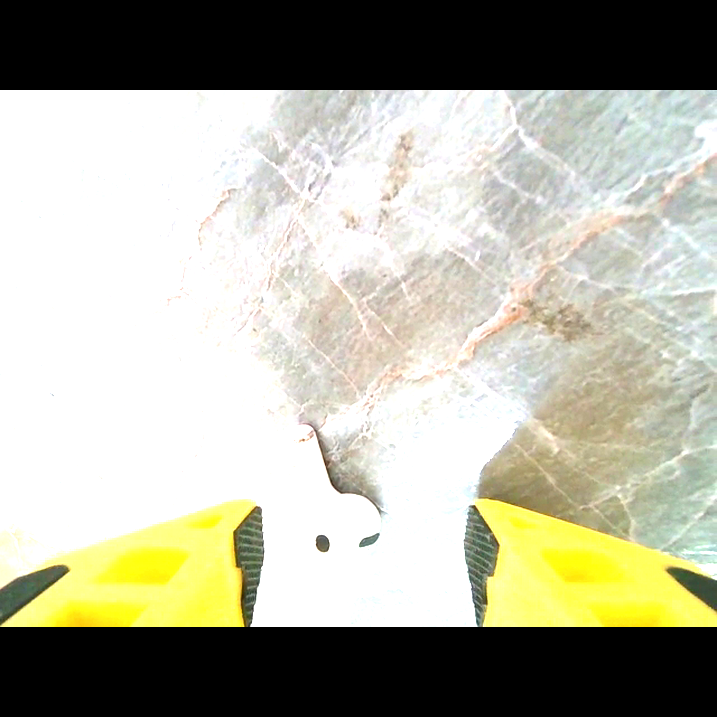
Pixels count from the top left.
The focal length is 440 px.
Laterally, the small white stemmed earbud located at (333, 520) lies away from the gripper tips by 0.007 m to the left.
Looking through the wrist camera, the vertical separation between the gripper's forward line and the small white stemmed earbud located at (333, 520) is 0.004 m down.
